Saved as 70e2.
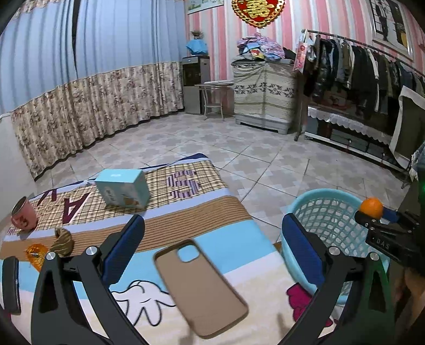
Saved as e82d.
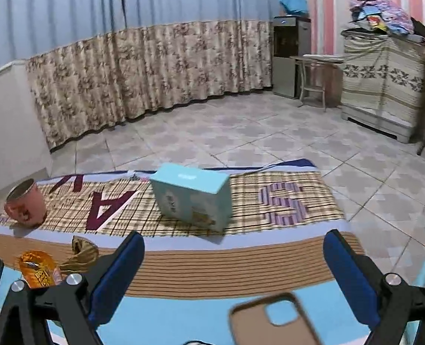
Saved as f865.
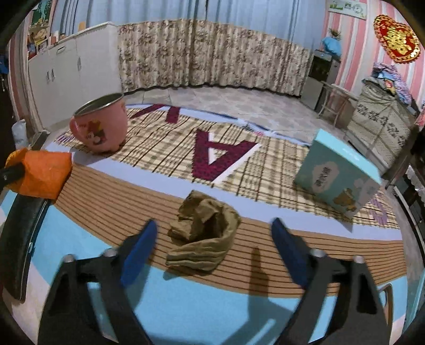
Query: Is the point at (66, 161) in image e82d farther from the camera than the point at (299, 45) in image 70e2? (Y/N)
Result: Y
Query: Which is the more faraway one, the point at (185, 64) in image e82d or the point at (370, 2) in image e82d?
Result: the point at (185, 64) in image e82d
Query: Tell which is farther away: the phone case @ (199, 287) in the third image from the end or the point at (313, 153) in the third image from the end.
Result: the point at (313, 153) in the third image from the end
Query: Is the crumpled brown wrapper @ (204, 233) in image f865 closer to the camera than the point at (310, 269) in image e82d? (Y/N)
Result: Y
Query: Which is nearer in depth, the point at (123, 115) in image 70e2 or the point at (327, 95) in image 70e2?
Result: the point at (327, 95) in image 70e2
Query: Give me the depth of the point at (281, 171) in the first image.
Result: 4.1 ft
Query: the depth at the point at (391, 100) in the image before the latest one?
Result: 4.5 ft
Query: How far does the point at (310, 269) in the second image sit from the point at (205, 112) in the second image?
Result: 7.2 ft
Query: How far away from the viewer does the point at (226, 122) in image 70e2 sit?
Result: 7.6 ft
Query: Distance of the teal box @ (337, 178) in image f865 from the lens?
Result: 0.5 ft
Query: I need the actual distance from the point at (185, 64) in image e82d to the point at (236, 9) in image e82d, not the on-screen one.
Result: 3.0 ft
